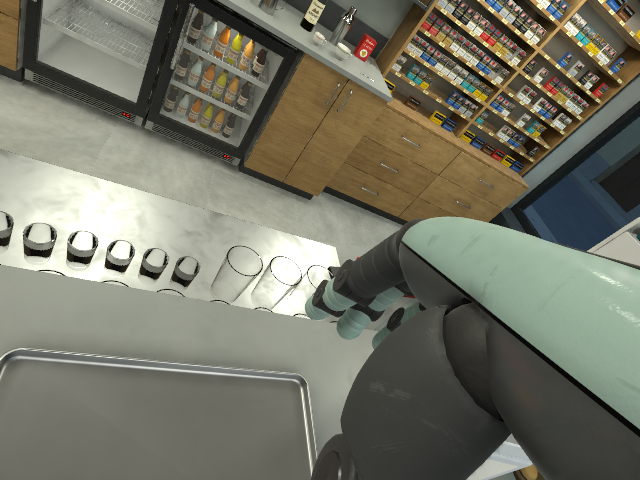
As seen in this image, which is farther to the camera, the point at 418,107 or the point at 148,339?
the point at 418,107

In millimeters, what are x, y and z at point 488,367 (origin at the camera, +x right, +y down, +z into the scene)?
(29, 22, 66)

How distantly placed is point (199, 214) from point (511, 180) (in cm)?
279.0

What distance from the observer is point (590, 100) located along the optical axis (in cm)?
284.2

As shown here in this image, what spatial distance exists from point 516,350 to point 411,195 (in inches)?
121.36

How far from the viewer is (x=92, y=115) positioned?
220.3 cm

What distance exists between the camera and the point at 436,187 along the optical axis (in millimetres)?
3002

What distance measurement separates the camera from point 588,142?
3.197 m

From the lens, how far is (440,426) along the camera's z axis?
0.070 metres

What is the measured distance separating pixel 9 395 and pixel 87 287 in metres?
0.121

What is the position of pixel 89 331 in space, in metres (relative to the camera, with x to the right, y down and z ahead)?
(-0.229, 0.091, 0.379)

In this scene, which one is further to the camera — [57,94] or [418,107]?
[418,107]

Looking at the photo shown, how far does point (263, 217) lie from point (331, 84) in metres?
0.891

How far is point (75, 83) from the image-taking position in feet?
6.795

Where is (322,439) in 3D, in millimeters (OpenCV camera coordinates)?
(3, 228, 437)

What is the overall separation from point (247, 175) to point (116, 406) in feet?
7.799

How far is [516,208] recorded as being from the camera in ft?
11.860

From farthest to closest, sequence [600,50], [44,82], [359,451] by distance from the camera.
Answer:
[600,50]
[44,82]
[359,451]

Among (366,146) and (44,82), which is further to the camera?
(366,146)

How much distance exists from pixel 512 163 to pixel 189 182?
8.238 feet

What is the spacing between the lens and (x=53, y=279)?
393 mm

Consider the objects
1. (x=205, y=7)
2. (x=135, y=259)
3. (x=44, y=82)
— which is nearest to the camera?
(x=135, y=259)

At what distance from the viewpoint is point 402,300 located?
114.8cm
